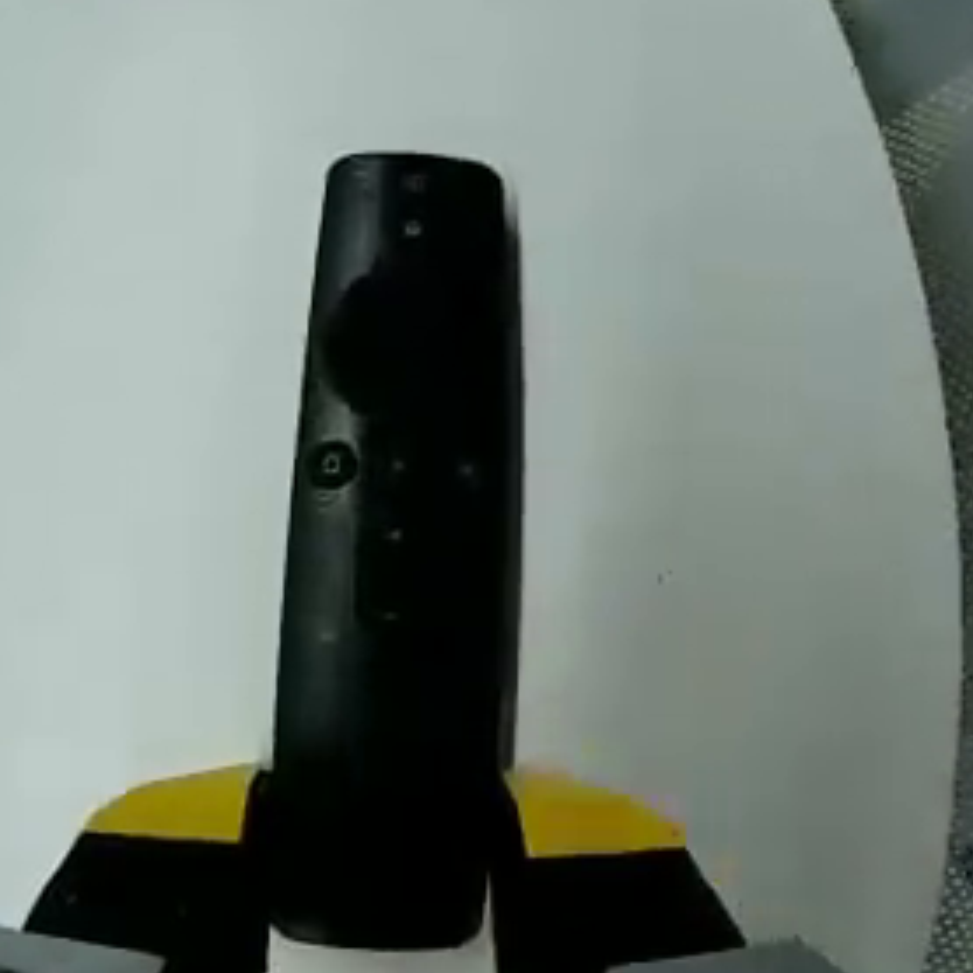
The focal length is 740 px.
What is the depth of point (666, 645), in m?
0.130
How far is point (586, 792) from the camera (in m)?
0.089
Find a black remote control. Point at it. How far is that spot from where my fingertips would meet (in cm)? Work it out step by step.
Where the fingertips would meet: at (372, 689), depth ~ 12.4 cm
Black remote control: at (376, 803), depth ~ 10.2 cm
Forward = object depth - fingertip depth = 10.2 - 12.4 = -2.2 cm
Right of the fingertips ~ 0.1 cm
Down from the fingertips ~ 1.1 cm
Distance = sqrt(forward**2 + right**2 + down**2) = sqrt((-2.2)**2 + 0.1**2 + 1.1**2) = 2.5 cm
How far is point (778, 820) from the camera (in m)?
0.117
